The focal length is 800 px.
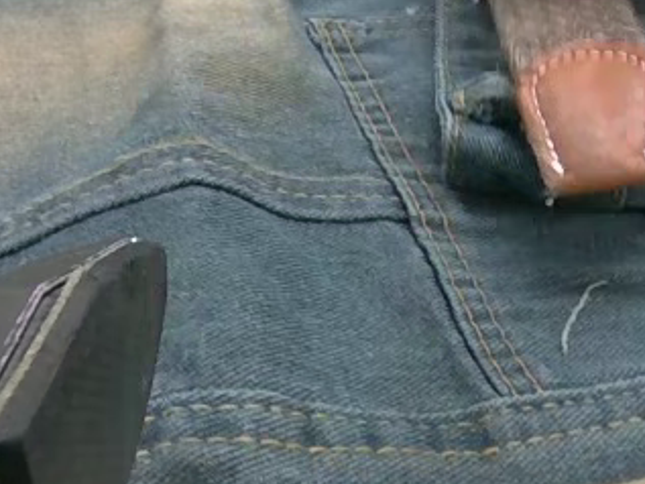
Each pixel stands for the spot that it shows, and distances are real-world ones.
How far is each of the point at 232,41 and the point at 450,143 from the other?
8.4cm

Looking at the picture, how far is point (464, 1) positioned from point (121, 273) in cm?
16.9

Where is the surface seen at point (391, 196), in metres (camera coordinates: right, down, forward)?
(0.017, -0.011, 0.193)

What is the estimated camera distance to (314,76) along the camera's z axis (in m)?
0.233

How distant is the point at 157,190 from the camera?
19.4 cm

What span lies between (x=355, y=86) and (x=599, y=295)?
0.306 ft

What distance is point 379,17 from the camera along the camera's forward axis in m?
0.257

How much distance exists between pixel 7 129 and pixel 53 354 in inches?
6.34

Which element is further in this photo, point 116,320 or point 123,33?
point 123,33

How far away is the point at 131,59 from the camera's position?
241 mm

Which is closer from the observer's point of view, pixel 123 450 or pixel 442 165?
pixel 123 450

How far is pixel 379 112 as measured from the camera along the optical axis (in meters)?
0.218

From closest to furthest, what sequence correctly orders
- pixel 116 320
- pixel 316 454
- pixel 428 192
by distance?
pixel 116 320, pixel 316 454, pixel 428 192

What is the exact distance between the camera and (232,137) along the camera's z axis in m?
0.209

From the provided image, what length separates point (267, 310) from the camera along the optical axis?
0.166 meters

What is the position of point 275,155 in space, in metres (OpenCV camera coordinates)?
(-0.012, -0.022, 0.205)

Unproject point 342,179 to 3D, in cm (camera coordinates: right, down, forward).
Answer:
(0.5, -1.5, 19.8)

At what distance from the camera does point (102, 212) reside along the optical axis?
0.617ft

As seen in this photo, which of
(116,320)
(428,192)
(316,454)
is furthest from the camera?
(428,192)

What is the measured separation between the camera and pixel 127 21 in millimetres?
257

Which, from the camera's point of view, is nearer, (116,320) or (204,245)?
(116,320)

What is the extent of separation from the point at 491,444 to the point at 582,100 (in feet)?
0.273
